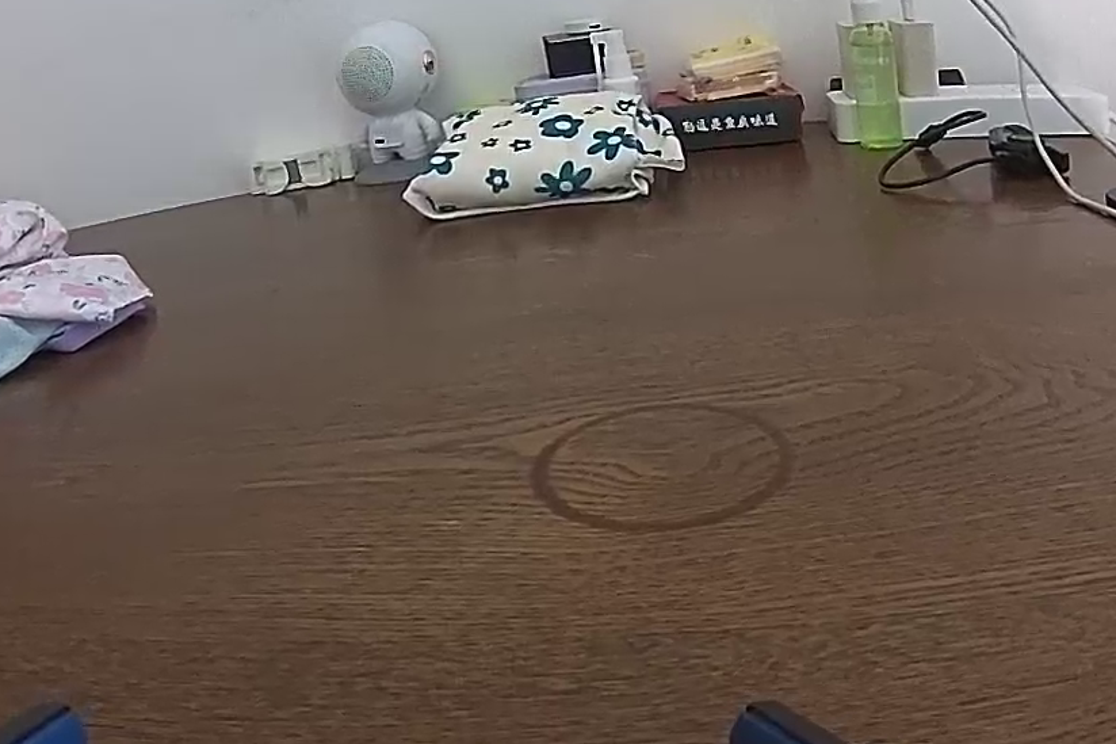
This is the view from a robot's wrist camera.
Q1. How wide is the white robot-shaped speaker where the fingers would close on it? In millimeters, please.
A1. 69

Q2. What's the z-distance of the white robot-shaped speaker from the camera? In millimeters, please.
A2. 758

